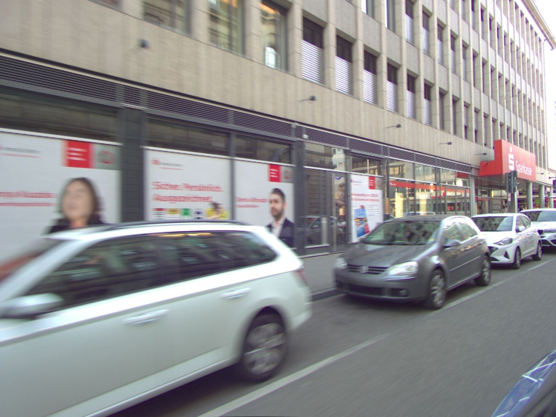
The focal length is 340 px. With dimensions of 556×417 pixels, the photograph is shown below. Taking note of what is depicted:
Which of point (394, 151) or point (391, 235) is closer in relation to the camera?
point (391, 235)

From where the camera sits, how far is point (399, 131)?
14708mm

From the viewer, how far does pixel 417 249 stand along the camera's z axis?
576cm

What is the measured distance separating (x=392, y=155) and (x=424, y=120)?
3.40 m

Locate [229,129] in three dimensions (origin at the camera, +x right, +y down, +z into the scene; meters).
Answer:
(-1.23, -1.93, 8.61)

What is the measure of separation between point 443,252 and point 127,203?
5.95 meters

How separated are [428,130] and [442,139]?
1577 mm

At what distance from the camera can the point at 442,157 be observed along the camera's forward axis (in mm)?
17953

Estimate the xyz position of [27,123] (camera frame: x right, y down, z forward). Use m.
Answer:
(-6.08, -1.98, 7.98)

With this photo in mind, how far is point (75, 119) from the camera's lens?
780 centimetres

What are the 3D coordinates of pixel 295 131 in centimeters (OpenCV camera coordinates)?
(52, -223, 1048)

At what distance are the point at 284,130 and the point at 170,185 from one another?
3988 millimetres

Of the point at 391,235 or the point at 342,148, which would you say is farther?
the point at 342,148

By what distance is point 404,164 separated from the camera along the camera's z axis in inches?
646

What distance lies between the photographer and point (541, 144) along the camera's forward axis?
34218 millimetres

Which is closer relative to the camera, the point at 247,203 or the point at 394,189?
the point at 247,203

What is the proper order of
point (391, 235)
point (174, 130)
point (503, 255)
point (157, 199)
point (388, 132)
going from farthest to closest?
point (388, 132), point (503, 255), point (174, 130), point (391, 235), point (157, 199)

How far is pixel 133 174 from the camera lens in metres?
7.03

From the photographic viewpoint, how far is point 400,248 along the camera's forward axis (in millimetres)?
5882

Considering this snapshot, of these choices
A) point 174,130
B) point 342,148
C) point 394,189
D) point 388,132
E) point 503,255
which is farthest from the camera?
point 394,189

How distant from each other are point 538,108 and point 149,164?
37808 mm

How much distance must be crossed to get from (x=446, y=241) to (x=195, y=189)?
5.30 meters

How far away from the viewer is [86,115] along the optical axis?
24.4 feet
